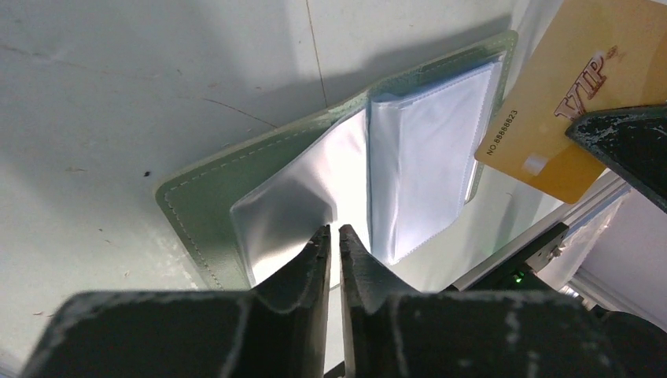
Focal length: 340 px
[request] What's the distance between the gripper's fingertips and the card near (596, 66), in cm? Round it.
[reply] My estimate: 13 cm.
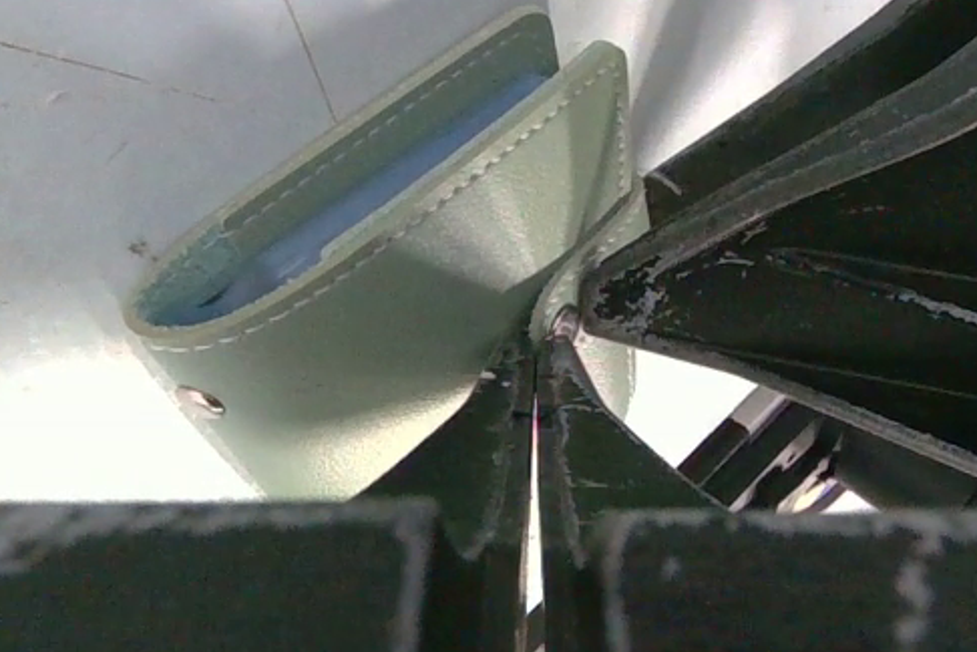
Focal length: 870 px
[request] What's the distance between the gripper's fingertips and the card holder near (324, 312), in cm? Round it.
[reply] My estimate: 5 cm.
